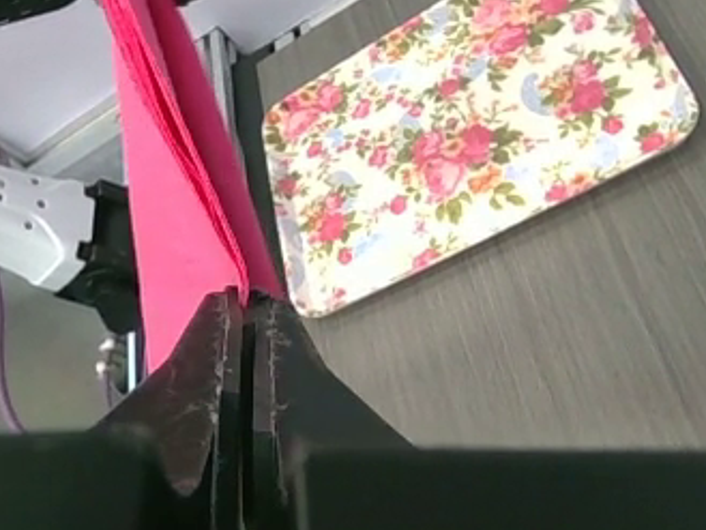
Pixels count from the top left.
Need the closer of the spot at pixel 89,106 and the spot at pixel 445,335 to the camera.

The spot at pixel 445,335.

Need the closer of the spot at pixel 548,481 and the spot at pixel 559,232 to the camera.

The spot at pixel 548,481.

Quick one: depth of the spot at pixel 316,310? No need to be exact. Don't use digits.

Sixty-one centimetres.

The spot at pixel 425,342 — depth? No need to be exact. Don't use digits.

Fifty-six centimetres.

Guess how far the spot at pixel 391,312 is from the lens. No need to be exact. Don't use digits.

Fifty-eight centimetres.

